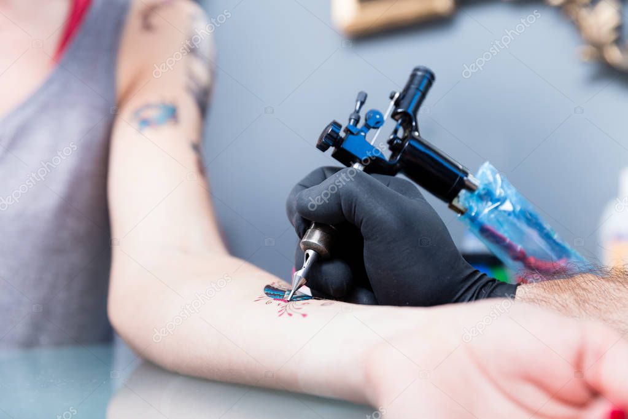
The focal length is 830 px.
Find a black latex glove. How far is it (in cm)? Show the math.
Position in the image: (384, 242)
Edge pixels: (292, 191), (512, 295)
Apparent size = √((512 - 292)² + (295 - 191)²) = 243 px
Real size ≈ 15.3 cm
Distance = focal length × real size / apparent size = 830 × 15.3 / 243 = 52.3 cm
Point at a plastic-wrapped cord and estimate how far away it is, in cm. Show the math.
Position in the image: (517, 230)
Edge pixels: (463, 191), (573, 274)
Apparent size = √((573 - 463)² + (274 - 191)²) = 138 px
Real size ≈ 9.8 cm
Distance = focal length × real size / apparent size = 830 × 9.8 / 138 = 58.9 cm
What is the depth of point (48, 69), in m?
0.782
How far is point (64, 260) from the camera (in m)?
0.760
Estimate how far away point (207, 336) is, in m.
0.528
